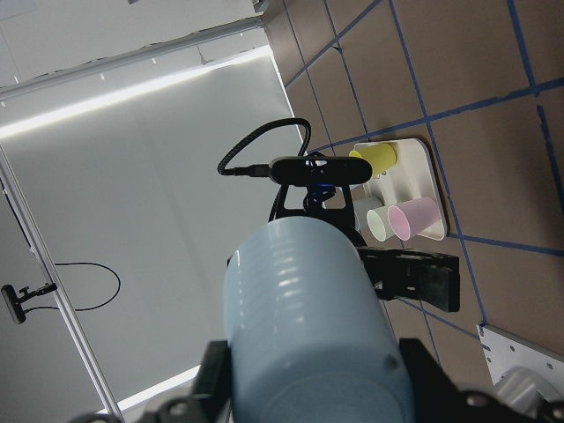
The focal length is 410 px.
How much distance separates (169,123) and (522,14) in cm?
196.9

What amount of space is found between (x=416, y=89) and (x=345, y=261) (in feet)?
2.234

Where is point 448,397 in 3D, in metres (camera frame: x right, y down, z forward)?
(0.045, 0.051, 0.112)

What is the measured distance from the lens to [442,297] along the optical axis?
232 mm

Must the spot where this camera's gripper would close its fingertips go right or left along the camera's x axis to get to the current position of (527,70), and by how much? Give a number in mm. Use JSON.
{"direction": "right", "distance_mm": 307}

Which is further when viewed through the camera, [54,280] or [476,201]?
[54,280]

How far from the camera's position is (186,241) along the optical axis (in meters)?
2.375

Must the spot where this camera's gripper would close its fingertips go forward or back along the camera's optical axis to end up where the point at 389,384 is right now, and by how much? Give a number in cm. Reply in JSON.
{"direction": "back", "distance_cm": 3.8}

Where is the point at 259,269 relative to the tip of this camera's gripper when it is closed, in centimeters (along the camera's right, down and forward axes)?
(-2.2, -3.4, 0.6)

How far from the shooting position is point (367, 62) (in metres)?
0.884

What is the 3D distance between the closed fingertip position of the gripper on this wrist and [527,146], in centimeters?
55.7

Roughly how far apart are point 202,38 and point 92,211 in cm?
128.6

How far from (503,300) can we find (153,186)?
1.921m

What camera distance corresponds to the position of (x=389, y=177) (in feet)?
3.181

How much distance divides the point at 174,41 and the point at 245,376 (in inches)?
56.82

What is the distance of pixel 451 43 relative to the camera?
639mm

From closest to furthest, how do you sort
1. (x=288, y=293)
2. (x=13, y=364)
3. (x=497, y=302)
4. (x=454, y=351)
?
(x=288, y=293) → (x=497, y=302) → (x=454, y=351) → (x=13, y=364)

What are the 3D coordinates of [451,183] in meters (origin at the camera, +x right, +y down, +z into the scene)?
(0.316, -0.052, 0.771)

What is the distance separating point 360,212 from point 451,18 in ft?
1.770

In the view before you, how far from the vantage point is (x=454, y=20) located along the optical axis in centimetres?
61.6

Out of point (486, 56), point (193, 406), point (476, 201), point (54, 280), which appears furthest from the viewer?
point (54, 280)

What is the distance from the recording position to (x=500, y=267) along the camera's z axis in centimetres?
73.2

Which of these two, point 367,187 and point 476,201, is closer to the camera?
point 476,201

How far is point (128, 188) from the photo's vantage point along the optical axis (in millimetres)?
2252

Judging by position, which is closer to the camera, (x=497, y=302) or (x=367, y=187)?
(x=497, y=302)

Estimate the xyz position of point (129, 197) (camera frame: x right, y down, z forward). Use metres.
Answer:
(-0.853, -0.076, 2.262)

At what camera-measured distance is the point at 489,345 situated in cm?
83.5
